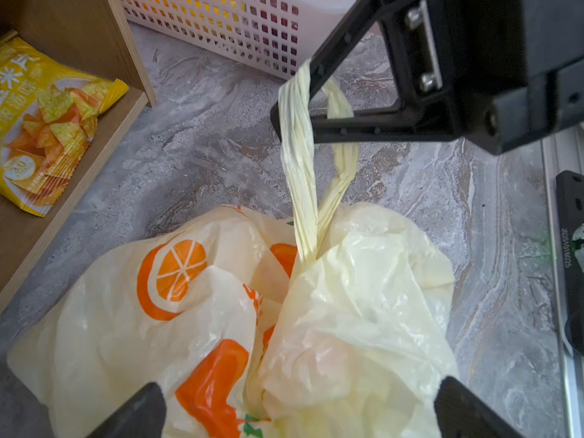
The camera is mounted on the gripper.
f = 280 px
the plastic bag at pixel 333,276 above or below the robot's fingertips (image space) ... above
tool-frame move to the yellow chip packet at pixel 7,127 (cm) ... left: 23.3; up: 6.1; forward: 17.8
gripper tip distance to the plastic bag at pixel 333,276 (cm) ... 5.2
